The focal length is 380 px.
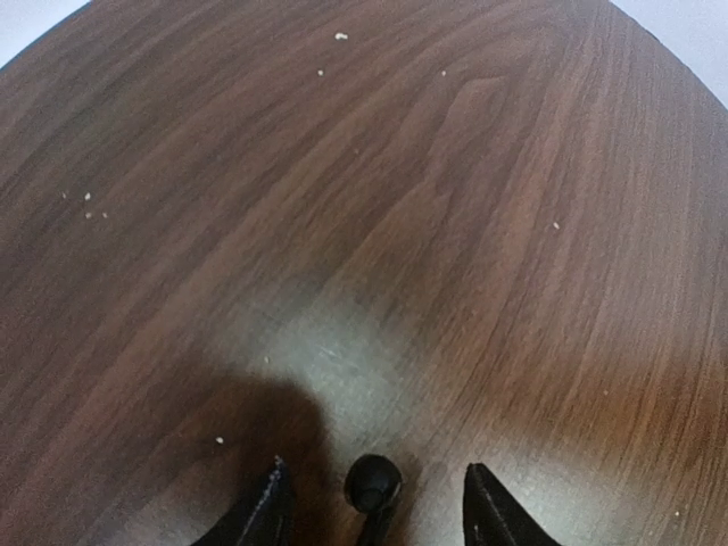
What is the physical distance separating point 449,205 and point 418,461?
0.091 m

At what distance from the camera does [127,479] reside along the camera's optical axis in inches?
3.51

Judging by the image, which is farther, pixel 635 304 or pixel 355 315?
pixel 635 304

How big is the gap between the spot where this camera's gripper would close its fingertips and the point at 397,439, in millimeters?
19

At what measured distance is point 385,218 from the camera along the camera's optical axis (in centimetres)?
13.3

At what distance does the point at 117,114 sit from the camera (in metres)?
0.127

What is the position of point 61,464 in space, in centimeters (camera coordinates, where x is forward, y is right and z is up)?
(8.5, -9.9, -5.7)

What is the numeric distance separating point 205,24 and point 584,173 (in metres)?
0.205

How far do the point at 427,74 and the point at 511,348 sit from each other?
13.0 centimetres

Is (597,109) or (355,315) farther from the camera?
(597,109)

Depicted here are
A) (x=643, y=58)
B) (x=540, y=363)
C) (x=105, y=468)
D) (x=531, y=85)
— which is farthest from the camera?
(x=643, y=58)

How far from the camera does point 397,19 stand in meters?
0.176

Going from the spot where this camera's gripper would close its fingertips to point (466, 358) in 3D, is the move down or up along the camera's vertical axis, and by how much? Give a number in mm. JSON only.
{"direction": "up", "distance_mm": 29}

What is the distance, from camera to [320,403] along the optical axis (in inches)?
4.30

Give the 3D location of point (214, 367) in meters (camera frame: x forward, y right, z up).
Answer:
(0.106, -0.048, -0.025)

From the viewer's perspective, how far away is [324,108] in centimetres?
14.4

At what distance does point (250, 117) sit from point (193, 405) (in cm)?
10.8

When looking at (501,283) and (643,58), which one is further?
(643,58)

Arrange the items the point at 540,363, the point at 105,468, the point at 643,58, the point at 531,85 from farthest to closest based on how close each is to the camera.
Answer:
the point at 643,58
the point at 531,85
the point at 540,363
the point at 105,468

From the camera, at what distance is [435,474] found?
108mm

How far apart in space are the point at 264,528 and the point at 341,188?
0.109 meters

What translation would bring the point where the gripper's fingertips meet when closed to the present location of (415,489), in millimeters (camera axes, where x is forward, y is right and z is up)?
(13, 12, -10)

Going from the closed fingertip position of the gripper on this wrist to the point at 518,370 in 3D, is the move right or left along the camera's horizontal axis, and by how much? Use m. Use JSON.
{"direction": "right", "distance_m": 0.049}

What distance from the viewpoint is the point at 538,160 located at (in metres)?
0.159

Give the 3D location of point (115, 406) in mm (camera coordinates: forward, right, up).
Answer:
(95, -79, -37)

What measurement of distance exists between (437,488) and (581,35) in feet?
1.024

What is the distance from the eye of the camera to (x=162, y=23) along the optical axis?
0.148m
